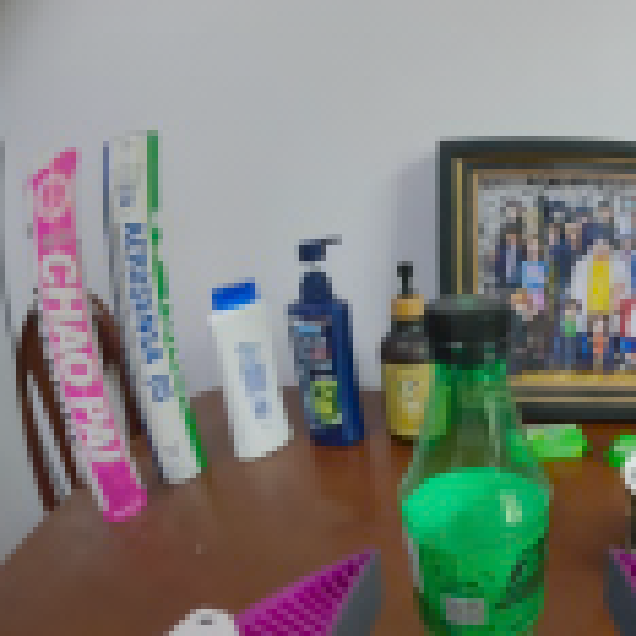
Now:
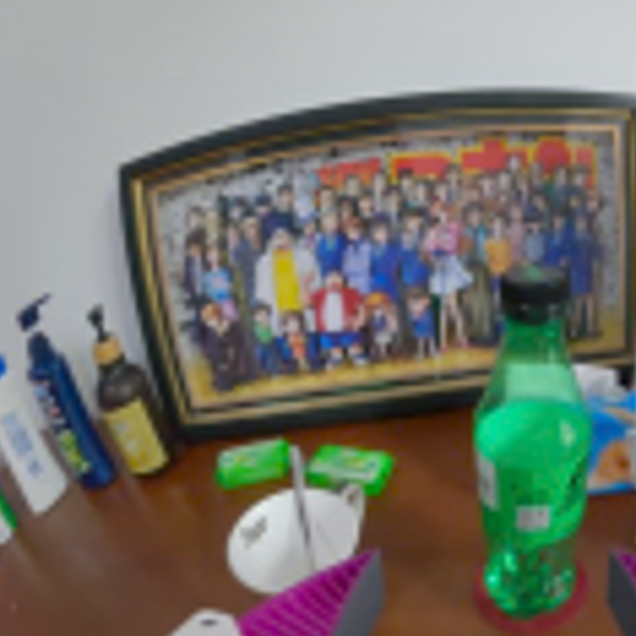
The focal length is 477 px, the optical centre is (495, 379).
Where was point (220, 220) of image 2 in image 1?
[540, 217]
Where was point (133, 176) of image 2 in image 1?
[455, 155]
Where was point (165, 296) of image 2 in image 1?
[472, 273]
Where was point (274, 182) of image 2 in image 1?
[595, 197]
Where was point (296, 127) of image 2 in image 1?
[621, 154]
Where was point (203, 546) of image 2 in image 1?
hidden
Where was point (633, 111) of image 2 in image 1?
out of view
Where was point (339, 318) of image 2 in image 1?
out of view
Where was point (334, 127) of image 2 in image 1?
out of view
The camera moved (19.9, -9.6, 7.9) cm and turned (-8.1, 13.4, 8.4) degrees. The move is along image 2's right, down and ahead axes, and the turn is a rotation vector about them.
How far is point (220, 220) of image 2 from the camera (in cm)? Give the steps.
In image 1: (540, 217)
Lens distortion: too large to triangulate
Estimated depth ≈ 44.1 cm
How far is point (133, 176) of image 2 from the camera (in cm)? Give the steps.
In image 1: (455, 155)
Lens distortion: too large to triangulate
Estimated depth ≈ 37.2 cm
